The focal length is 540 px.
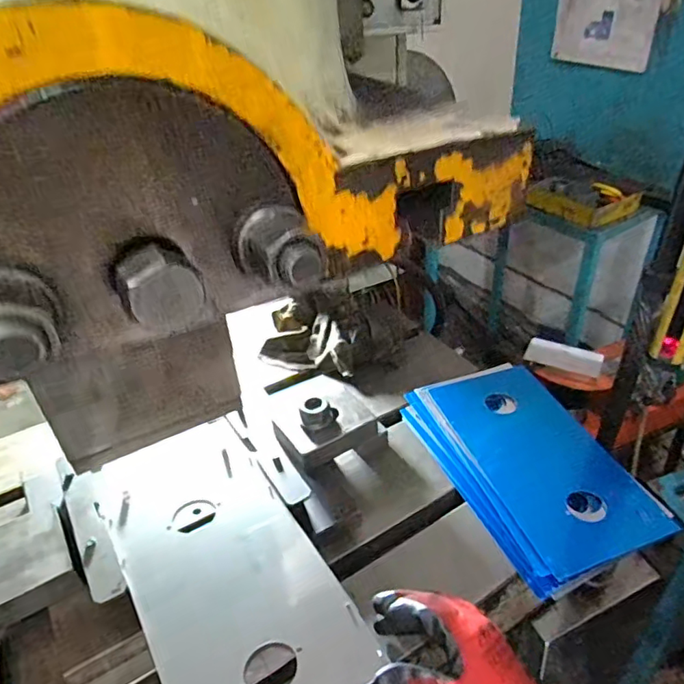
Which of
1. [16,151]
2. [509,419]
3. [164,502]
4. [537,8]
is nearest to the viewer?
[16,151]

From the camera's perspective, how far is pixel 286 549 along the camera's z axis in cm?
48.9

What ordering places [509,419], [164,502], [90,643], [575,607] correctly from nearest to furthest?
[90,643] < [164,502] < [509,419] < [575,607]

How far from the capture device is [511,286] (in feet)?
7.702

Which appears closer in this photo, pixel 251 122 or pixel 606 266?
pixel 251 122

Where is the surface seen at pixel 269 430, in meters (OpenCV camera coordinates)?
(-0.080, 0.103, 0.630)

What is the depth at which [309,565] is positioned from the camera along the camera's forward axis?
1.552 ft

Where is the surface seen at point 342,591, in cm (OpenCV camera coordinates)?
(0.1, 21.2, 45.0)

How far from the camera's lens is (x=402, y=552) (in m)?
0.544

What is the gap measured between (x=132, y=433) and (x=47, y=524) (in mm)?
140

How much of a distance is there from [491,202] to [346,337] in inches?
18.66

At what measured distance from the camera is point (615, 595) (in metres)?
1.353

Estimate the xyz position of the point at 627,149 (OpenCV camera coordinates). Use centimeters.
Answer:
(80.4, -53.9, 145.7)

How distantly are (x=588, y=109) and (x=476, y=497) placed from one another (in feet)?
4.570

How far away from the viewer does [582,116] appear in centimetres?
154.3

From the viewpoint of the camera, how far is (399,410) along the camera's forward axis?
2.286 feet

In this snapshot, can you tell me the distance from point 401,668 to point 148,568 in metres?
0.235

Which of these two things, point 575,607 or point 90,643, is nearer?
point 90,643

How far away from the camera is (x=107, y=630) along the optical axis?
49.3 centimetres

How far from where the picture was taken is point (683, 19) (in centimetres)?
118.2

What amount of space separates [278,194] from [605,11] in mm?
1533

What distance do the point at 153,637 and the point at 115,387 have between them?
0.657 feet

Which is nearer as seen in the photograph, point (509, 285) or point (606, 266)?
point (606, 266)
